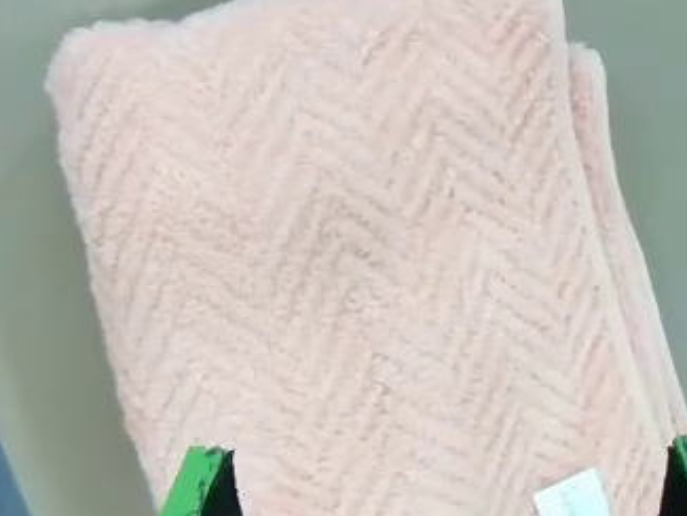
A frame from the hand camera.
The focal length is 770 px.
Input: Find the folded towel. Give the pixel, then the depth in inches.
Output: (x=362, y=318), 10 inches
